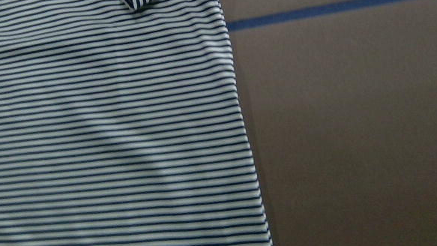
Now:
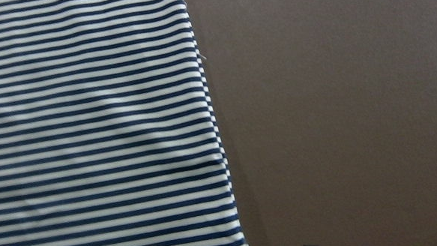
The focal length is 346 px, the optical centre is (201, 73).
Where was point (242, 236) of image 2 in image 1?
out of view
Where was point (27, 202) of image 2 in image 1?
out of view
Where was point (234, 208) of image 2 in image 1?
out of view
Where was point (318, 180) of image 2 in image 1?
out of view
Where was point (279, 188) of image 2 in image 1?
out of view
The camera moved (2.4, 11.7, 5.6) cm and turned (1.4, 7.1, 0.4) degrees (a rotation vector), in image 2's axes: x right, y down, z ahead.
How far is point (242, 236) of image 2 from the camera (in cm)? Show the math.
Same point in image 1: out of view, so can't triangulate
Depth by eye ≈ 18.5 cm
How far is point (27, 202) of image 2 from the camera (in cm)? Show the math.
Same point in image 1: out of view, so can't triangulate
Depth by eye ≈ 19.7 cm
